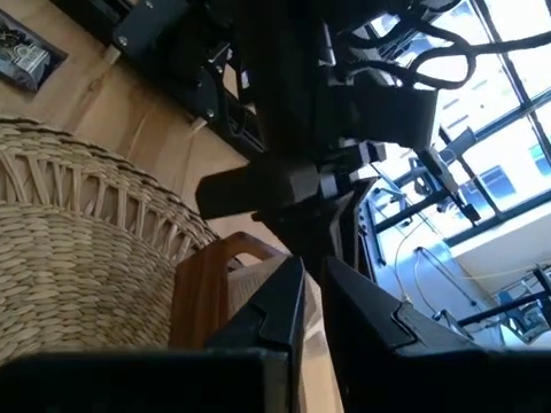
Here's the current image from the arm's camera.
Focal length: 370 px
Q1. Is pixel (324, 180) further back in the scene than pixel (374, 347)? (yes/no)
A1. yes

Q2. What depth does the camera see pixel (309, 37) at? (in cm) Roughly is fine.
A2. 22

Q3. How far away from the viewer does pixel (405, 277) sit? (in cm) Roughly is fine.
A3. 331

